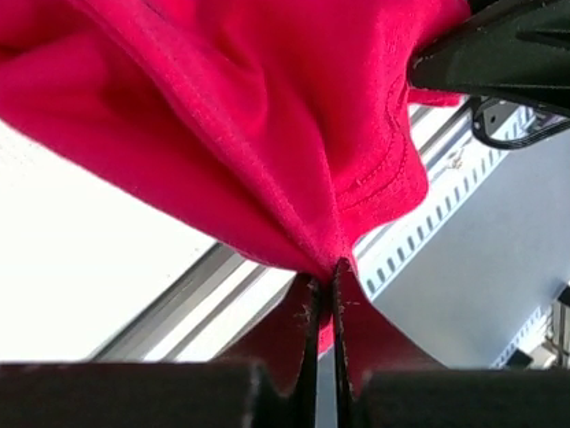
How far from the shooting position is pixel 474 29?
15.2 centimetres

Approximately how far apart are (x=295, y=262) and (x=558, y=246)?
0.598m

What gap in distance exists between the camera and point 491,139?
0.385 m

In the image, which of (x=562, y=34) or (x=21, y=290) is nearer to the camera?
(x=562, y=34)

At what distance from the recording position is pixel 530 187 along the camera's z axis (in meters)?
0.497

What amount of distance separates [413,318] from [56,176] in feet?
1.098

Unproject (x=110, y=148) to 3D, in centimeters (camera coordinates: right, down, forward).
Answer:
(-4.6, -1.7, 14.5)

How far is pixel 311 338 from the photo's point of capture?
9.0 centimetres

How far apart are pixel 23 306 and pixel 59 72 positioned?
0.411 ft

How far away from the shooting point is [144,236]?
252 mm

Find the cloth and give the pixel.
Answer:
(206, 76)

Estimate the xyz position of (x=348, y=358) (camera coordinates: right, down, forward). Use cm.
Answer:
(1.0, 2.1, 7.9)

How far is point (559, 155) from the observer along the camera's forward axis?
0.508 meters

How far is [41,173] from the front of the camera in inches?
8.23

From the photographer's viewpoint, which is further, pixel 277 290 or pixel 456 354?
pixel 456 354

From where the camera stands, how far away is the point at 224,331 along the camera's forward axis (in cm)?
31.5

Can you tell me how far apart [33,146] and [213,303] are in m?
0.133

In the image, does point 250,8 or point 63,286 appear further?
point 63,286
